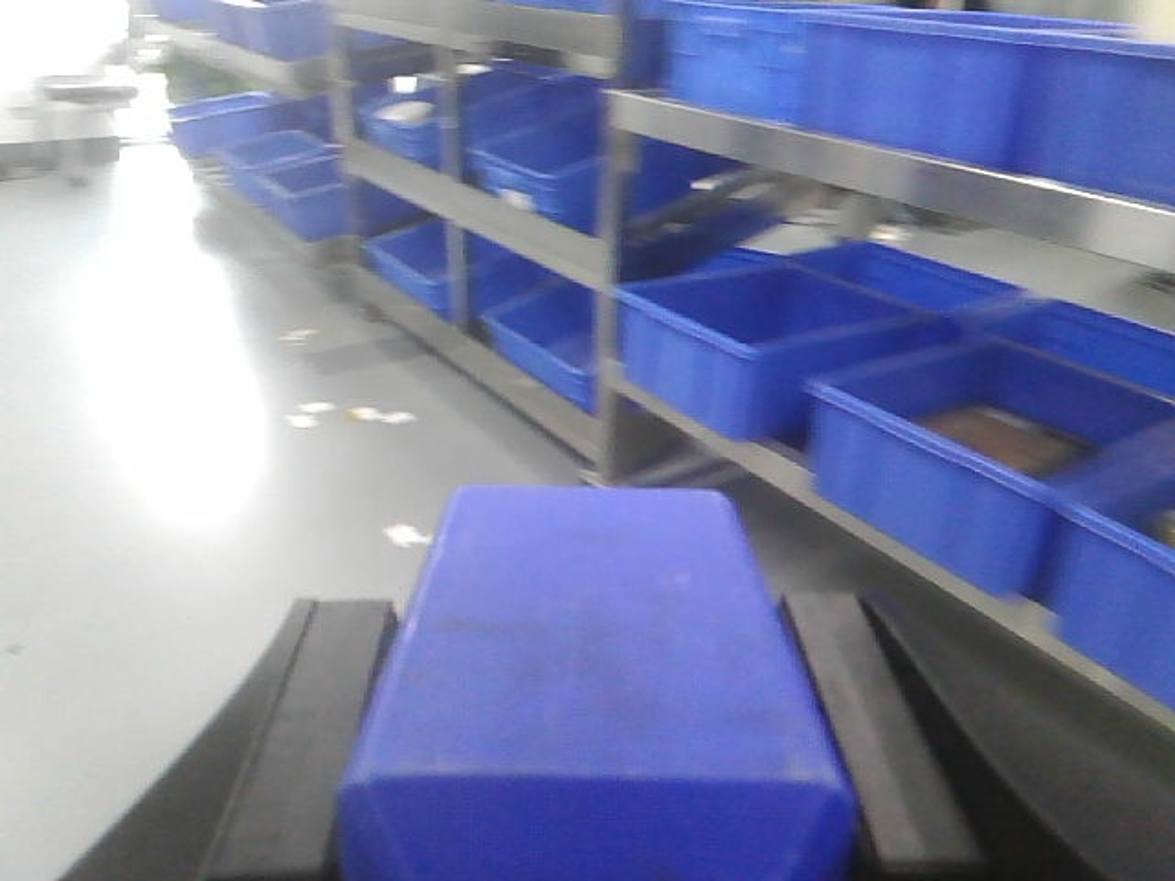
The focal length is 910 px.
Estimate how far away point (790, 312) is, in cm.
187.8
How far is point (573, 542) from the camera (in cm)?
12.4
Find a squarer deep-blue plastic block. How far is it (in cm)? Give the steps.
Pixel: (588, 698)
Opposite edges: (379, 683), (810, 683)
Size in the image = 810 - 379 = 431 px
Physical size ≈ 4.6 cm
Distance from the camera = focal length × physical size / size in the image = 910 × 4.6 / 431 = 9.7 cm
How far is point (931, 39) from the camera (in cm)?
114.2
